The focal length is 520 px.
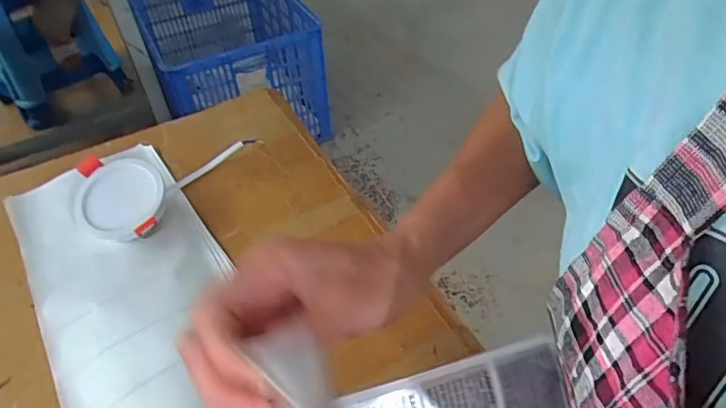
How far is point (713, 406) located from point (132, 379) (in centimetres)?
31.3

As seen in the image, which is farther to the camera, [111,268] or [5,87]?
[5,87]

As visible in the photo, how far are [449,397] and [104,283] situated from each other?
28.4cm

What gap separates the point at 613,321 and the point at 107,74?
2.283m

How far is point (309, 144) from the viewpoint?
0.523m

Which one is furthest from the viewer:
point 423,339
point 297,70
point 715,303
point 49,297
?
point 297,70

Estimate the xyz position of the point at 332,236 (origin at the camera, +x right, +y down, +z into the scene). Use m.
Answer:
(-0.026, 0.027, 0.440)

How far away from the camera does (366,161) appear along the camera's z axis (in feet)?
5.834

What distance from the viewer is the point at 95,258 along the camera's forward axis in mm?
415

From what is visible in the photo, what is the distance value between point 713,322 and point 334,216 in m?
0.311

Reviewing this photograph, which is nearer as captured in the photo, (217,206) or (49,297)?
(49,297)

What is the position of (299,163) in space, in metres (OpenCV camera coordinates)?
(-0.060, -0.039, 0.499)

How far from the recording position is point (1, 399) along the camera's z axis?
1.140 feet

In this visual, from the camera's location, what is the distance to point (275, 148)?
52.0cm

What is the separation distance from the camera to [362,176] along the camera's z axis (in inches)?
68.21

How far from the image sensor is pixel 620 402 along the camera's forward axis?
0.655 feet

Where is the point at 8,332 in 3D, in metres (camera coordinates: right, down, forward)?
(-0.257, 0.093, 0.379)

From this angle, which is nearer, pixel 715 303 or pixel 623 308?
pixel 715 303

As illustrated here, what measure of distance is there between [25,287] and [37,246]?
0.127 feet

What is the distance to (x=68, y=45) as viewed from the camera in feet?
6.226

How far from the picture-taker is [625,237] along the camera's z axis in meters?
0.195

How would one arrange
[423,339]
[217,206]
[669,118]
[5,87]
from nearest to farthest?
[669,118], [423,339], [217,206], [5,87]

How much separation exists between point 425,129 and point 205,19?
108.4 cm
